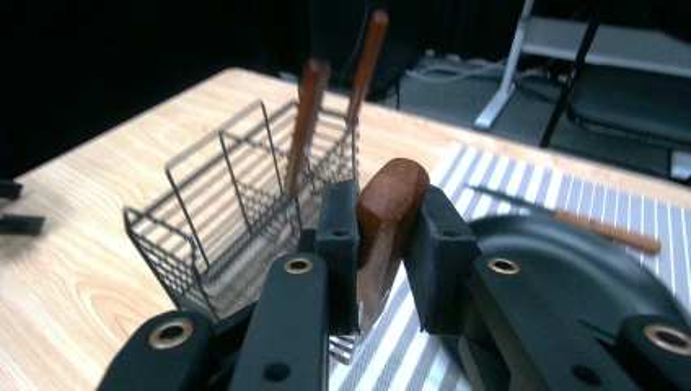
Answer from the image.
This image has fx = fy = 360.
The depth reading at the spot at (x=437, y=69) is 2142 millimeters.
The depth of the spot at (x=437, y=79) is 2049 millimeters.
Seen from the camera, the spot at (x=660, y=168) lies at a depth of 1375 millimeters.
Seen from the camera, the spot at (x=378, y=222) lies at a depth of 83 millimeters.
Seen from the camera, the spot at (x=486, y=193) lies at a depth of 443 millimeters.
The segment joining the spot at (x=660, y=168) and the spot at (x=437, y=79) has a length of 1126 millimeters.
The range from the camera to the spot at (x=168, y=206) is 449 millimeters.
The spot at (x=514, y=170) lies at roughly 476 millimeters from the camera.
